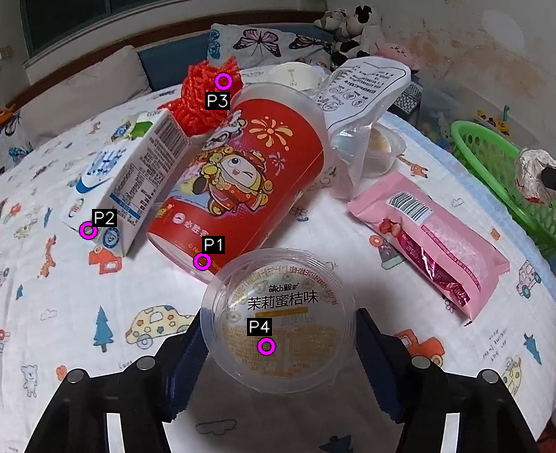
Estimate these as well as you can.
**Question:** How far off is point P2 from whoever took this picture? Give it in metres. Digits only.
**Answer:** 0.130

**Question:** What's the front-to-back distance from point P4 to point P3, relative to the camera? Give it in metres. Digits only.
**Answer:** 0.070

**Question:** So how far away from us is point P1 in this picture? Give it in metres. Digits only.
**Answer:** 0.114

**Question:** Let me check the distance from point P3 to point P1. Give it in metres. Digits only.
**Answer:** 0.137

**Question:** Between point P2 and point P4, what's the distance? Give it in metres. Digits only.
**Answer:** 0.127

